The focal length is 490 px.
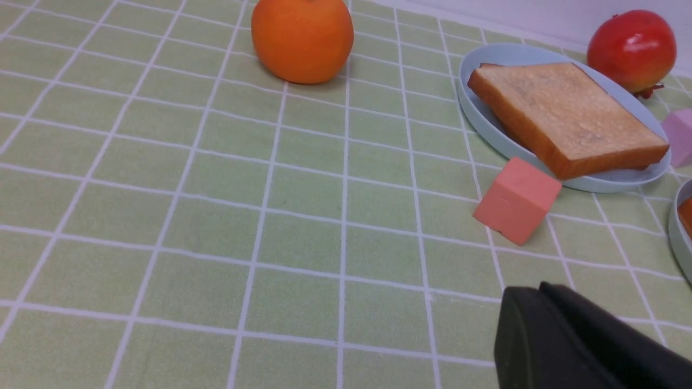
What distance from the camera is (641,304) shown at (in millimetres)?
298

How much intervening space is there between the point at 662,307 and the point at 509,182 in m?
0.12

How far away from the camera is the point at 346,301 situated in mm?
247

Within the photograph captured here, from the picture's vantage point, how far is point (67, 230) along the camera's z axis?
0.775ft

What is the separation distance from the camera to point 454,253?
0.945 ft

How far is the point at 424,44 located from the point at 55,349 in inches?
15.30

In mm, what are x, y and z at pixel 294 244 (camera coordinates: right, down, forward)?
(-29, 24, 264)

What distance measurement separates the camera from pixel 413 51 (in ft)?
1.47

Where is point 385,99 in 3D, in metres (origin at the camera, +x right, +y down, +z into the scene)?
(0.028, -0.080, 0.384)

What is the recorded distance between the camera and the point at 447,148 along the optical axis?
0.36m

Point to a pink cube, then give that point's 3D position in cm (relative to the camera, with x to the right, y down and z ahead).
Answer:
(516, 200), at (9.9, 0.0, 29.0)

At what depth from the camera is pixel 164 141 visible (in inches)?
11.51

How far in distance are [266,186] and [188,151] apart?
5.1 centimetres

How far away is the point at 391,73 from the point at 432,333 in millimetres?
240

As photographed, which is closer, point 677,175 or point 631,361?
point 631,361

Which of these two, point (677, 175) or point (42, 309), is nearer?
point (42, 309)

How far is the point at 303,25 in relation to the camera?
0.33 metres

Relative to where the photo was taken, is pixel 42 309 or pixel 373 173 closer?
pixel 42 309
